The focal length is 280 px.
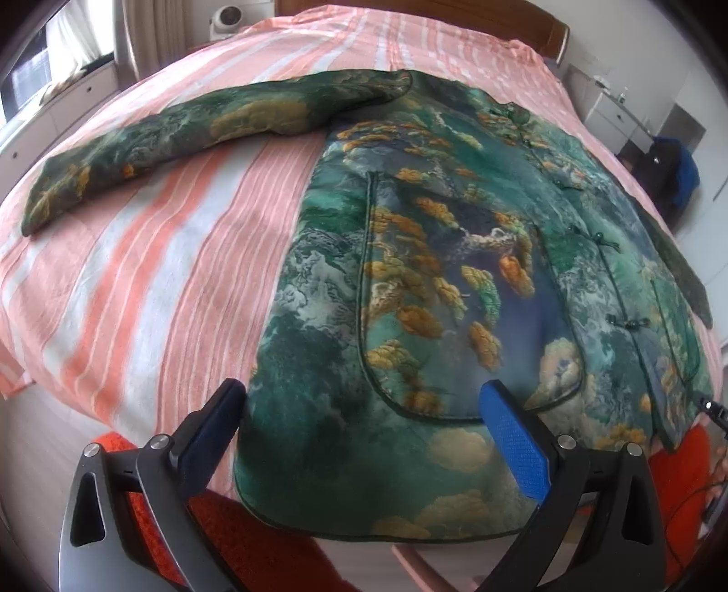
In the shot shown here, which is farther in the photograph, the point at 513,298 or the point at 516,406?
the point at 513,298

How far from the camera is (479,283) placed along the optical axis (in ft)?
0.47

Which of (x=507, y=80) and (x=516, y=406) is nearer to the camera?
(x=516, y=406)

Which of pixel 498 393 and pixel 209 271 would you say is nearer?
pixel 498 393

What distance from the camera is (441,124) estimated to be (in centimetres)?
24.5

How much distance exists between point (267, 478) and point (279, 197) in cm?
17.5

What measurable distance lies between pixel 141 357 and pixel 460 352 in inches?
6.62

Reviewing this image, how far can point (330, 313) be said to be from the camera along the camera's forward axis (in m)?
0.12

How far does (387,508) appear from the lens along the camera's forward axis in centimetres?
9.1

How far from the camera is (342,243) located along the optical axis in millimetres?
137

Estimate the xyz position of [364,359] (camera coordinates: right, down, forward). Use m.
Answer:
(0.001, 0.023, 0.110)

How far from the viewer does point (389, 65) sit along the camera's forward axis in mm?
480

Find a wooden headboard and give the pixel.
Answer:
[500,17]

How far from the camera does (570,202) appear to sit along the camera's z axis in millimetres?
234

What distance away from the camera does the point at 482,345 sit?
0.414 ft

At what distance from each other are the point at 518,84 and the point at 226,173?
1.36m

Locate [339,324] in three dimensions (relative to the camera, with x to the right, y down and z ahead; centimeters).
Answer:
(-0.9, 1.0, 11.6)

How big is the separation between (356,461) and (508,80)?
1371 millimetres
